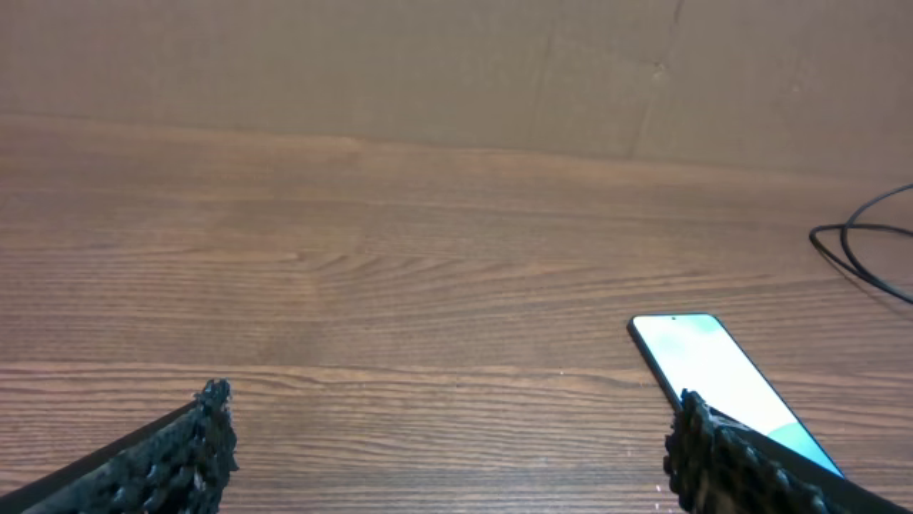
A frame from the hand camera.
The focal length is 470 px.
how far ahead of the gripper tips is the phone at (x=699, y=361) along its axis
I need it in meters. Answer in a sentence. The forward distance from the fingertips along the gripper's pointing direction to the phone at (x=699, y=361) is 0.193 meters.
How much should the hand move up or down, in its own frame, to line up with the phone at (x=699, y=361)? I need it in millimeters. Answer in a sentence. The TCP, moving up or down in the gripper frame to center on the phone at (x=699, y=361), needs to go 140 millimeters down.
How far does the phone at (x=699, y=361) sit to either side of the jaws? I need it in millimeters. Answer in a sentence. The sideways correction needed to align the end effector with the phone at (x=699, y=361) is 174 millimeters to the right.
